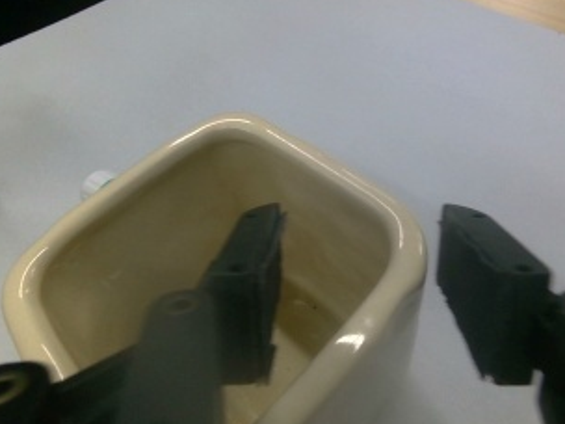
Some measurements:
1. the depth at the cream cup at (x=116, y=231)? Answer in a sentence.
In this image, the depth of the cream cup at (x=116, y=231) is roughly 12.0 cm.
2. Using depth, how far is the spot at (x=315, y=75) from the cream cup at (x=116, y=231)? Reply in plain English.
Straight-line distance, the spot at (x=315, y=75) to the cream cup at (x=116, y=231): 22.6 cm.
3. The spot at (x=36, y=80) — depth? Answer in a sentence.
The camera sees the spot at (x=36, y=80) at a depth of 37.1 cm.
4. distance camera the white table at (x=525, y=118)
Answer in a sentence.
Along the camera's viewing axis, the white table at (x=525, y=118) is 23.9 cm out.
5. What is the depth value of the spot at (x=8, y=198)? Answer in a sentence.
Measured from the camera, the spot at (x=8, y=198) is 28.6 cm away.
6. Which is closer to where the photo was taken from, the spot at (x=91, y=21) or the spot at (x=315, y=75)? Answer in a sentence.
Of the spot at (x=91, y=21) and the spot at (x=315, y=75), nearest the camera position is the spot at (x=315, y=75).
